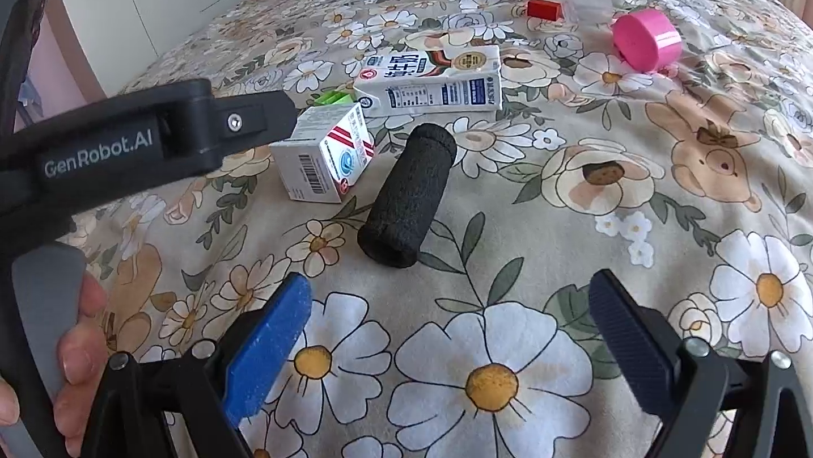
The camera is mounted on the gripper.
width of the black cylinder? Tell me briefly.
Answer:
Looks like 31 millimetres.
Based on this photo, what's the distance between the box near (x=325, y=161) and the black cylinder near (x=407, y=194)? Tell me briefly.
Answer:
Around 56 millimetres, point to point.
